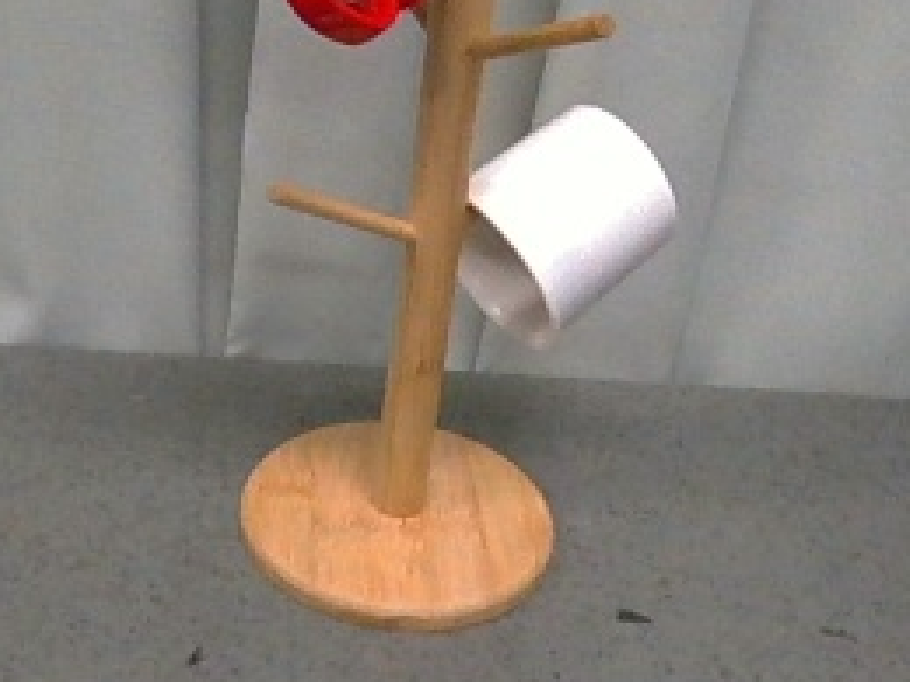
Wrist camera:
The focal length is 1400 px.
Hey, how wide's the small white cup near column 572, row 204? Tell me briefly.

About 2.5 inches, judging by the image.

